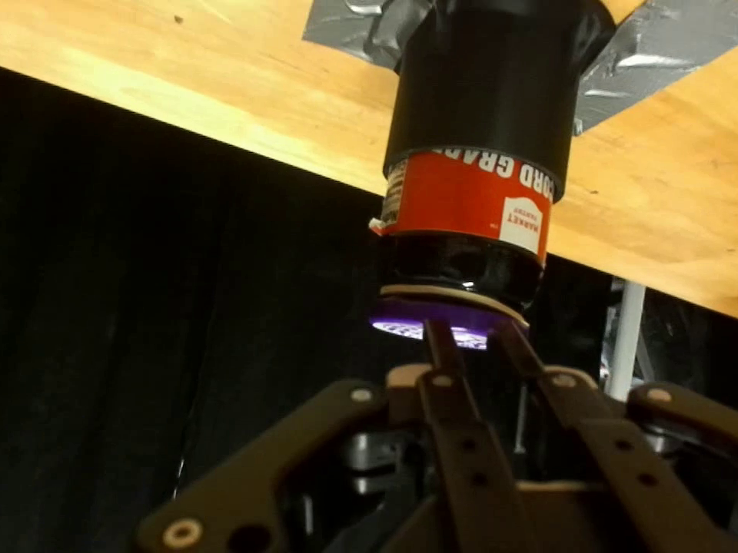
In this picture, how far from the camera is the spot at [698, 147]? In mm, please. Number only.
314
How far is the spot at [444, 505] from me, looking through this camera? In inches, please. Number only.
3.3
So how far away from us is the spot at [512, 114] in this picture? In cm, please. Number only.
21.4
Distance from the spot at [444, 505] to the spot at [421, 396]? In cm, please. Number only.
3.9
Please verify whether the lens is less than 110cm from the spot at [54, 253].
yes
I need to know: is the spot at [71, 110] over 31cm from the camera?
yes
